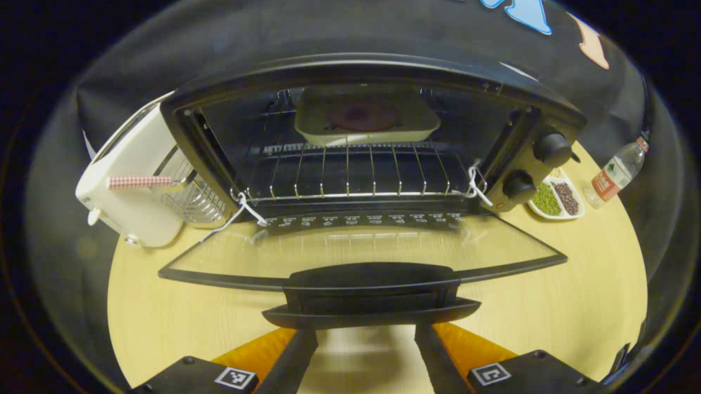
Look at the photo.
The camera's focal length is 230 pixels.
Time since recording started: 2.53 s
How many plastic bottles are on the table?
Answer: There is one plastic bottle on the table.
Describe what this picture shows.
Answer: A gripper is in front of an open black toaster oven on a light wooden table, with a white toaster on the left and a plastic bottle and a small divided dish on the right.
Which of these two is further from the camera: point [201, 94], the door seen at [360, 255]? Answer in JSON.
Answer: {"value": "door seen at [360, 255]"}
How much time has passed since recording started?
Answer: 2.53 s
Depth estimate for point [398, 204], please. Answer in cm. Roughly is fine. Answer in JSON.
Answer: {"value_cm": 26}
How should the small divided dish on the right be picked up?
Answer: Keep it level to avoid spilling.
